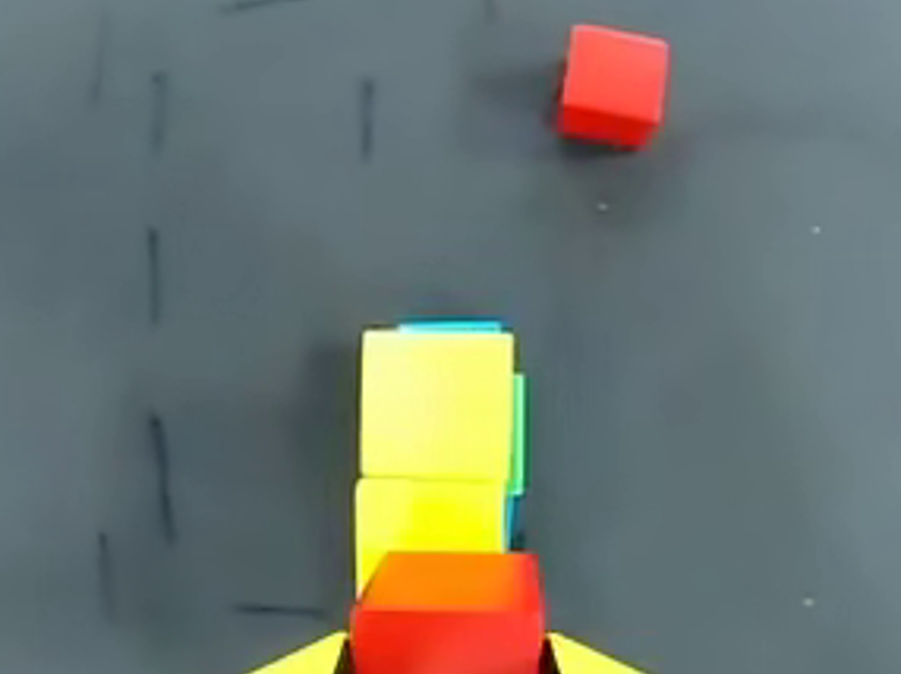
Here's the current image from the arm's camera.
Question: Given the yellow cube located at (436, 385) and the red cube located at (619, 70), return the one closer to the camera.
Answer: the yellow cube

